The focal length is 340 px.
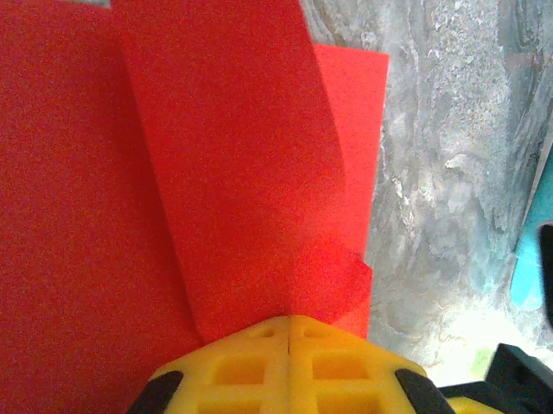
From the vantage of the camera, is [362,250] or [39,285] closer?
[39,285]

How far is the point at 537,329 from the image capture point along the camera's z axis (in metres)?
0.454

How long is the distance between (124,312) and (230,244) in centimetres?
2.4

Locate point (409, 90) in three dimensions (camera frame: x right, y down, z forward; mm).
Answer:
(40, -36, 104)

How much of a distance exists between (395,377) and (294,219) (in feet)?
0.130

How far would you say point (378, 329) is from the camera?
0.134 meters

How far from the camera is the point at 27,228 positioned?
48 millimetres

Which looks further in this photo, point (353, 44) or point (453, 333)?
point (453, 333)

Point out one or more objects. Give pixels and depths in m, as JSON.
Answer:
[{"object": "red paper", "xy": [216, 172], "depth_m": 0.066}]

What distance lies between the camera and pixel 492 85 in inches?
5.75

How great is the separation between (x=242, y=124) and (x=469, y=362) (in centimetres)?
27.0

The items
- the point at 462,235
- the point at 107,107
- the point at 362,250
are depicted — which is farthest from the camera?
the point at 462,235

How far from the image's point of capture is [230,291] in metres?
0.076

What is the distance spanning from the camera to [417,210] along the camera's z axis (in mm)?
129

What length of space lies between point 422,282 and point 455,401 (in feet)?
0.166

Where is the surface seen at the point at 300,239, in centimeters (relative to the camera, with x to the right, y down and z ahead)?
(0.5, 0.8, 8.6)

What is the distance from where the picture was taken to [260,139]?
0.071 meters

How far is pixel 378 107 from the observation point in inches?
3.72
